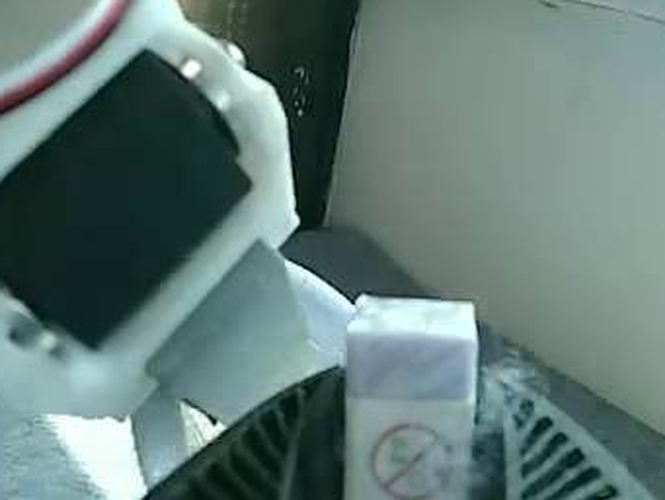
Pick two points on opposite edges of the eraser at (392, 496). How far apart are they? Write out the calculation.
Physical size ≈ 1.6 cm
Endpoints: (343, 495), (466, 498)
Apparent size = √((466 − 343)² + (498 − 495)²) = 123 px
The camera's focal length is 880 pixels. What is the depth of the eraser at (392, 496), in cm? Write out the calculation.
Distance = focal length × physical size ÷ apparent size = 880 × 1.6 ÷ 123 = 11.4 cm
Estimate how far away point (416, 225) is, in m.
0.701
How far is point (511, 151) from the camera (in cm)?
61.1
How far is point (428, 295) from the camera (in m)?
0.660
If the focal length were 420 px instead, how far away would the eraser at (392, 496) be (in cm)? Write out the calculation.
Distance = focal length × physical size ÷ apparent size = 420 × 1.6 ÷ 123 = 5.5 cm
